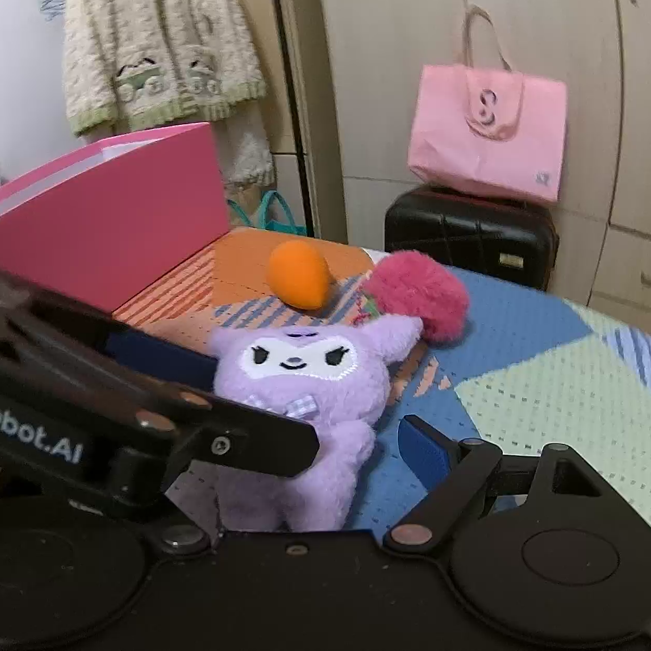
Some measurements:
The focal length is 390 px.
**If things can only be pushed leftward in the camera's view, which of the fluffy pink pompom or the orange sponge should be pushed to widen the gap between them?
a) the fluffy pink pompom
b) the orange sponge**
b

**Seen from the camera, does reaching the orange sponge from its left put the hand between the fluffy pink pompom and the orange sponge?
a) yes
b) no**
b

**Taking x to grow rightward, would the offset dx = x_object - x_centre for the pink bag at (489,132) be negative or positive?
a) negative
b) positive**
b

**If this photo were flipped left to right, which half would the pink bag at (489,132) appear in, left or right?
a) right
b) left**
b

